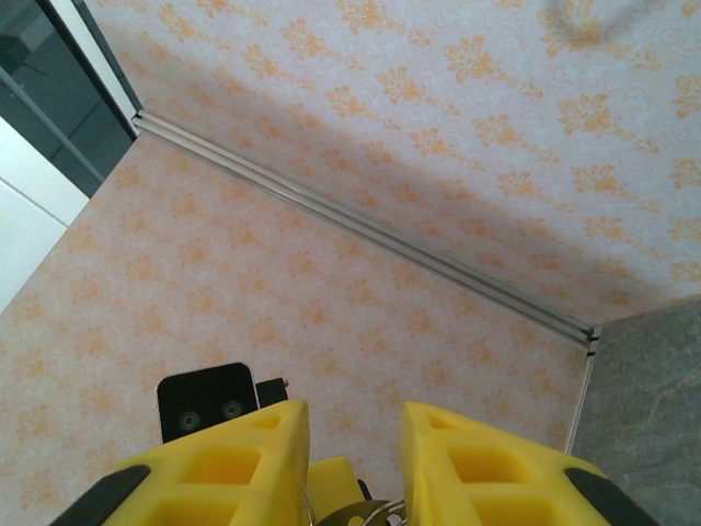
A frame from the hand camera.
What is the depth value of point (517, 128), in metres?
0.462 metres
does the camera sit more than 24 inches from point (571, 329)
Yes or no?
yes
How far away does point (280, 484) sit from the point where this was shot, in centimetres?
6.3 centimetres
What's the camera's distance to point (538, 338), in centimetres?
79.8 centimetres
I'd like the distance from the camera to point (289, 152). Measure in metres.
0.725 metres
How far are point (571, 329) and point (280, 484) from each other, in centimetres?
83.7 centimetres
